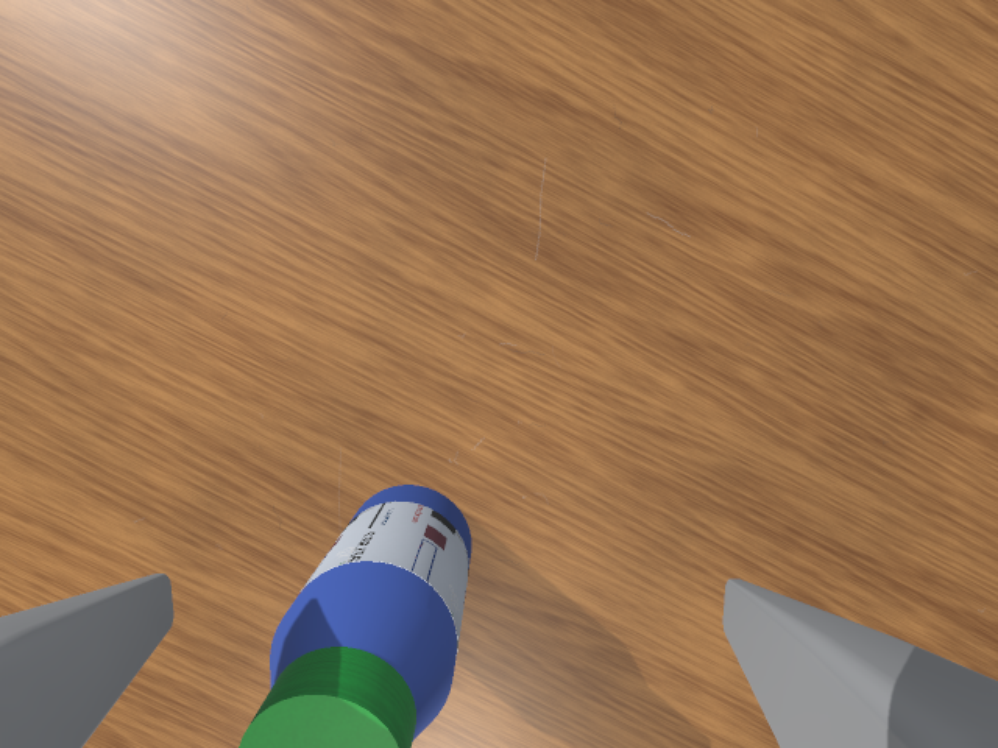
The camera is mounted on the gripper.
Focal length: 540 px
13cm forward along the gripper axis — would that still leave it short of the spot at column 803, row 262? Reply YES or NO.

NO

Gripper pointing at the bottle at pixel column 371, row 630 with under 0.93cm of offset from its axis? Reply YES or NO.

NO

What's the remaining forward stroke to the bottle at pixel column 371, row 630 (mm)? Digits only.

12

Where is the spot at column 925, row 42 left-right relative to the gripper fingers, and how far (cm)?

right by 13.4

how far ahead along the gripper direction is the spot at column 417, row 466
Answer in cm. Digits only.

8.3

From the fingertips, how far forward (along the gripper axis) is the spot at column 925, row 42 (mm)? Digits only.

83

